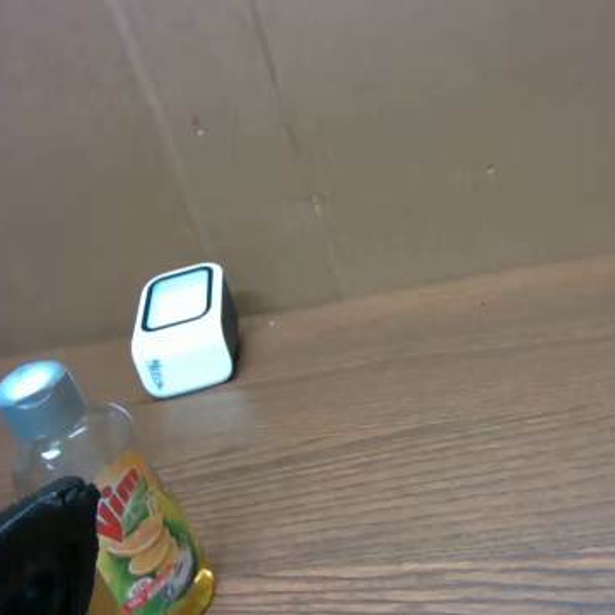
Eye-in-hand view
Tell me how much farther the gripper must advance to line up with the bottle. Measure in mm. 135
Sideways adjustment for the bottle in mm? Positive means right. -146
